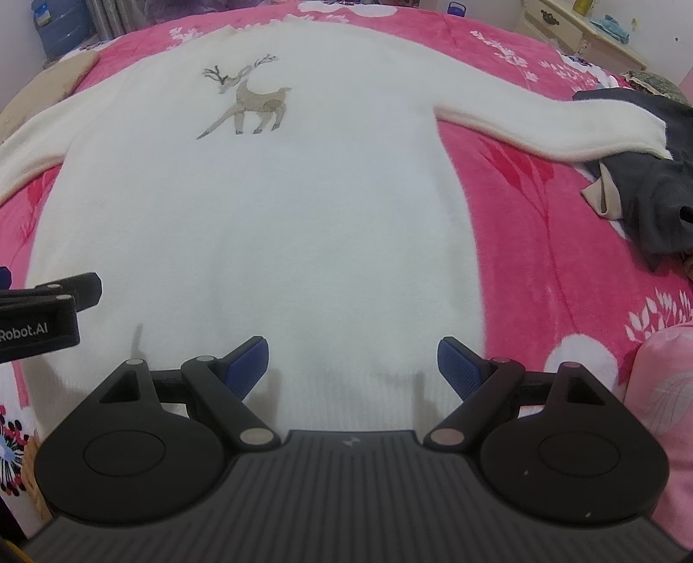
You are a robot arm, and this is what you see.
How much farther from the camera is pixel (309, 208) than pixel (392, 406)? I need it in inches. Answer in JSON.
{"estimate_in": 2.3}
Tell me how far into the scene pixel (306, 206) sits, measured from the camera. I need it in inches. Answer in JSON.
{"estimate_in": 9.4}
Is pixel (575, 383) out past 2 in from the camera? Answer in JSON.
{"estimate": true}
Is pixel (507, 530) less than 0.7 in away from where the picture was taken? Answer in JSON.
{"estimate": false}
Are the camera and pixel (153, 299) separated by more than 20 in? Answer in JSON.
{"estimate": false}
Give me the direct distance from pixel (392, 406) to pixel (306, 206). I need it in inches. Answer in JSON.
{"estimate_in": 6.1}
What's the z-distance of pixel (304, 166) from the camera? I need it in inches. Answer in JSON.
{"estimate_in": 10.1}
